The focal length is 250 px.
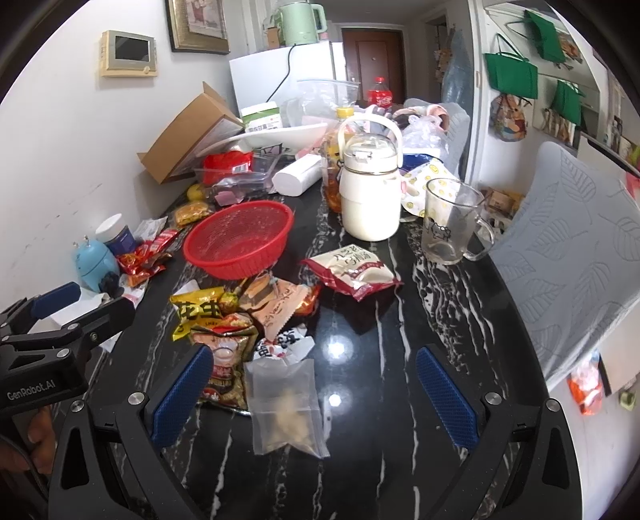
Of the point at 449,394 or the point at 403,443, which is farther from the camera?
the point at 403,443

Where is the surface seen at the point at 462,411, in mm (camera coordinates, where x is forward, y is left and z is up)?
(62, -49, -46)

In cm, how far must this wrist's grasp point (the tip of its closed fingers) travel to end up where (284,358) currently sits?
12.0

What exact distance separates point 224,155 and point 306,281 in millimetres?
464

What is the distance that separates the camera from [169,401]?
0.065 meters

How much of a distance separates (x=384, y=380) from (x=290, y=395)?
0.331 ft

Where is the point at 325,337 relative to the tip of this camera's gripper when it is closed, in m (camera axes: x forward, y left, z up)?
(0.148, -0.011, -0.037)

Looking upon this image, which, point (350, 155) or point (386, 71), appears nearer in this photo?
point (350, 155)

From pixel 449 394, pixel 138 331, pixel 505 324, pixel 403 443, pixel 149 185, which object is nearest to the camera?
pixel 449 394

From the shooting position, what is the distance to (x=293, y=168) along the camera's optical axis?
527 mm

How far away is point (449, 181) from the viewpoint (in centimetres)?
30.8

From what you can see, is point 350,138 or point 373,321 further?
point 350,138

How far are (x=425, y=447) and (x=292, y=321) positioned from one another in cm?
20.9

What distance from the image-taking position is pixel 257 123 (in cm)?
68.2

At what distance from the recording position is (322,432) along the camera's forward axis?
0.621ft

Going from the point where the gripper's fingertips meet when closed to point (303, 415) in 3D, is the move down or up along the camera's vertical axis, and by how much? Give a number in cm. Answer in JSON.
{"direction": "down", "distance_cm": 8.3}

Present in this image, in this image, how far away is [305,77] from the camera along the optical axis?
81.0 cm

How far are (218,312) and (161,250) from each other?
0.287m

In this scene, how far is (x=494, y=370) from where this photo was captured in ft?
0.684

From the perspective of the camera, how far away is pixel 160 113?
0.533 meters

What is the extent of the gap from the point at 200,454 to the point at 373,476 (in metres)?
0.170

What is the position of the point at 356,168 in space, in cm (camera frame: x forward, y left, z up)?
(31.3, -5.7, 14.4)

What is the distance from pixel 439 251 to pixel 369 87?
3.830 m

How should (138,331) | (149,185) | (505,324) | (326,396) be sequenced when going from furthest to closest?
(149,185), (138,331), (505,324), (326,396)

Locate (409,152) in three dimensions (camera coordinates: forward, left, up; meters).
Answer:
(0.498, -0.220, 0.282)

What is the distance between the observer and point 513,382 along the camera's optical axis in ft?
0.627

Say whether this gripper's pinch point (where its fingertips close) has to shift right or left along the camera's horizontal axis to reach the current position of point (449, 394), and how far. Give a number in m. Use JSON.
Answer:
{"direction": "right", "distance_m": 0.048}
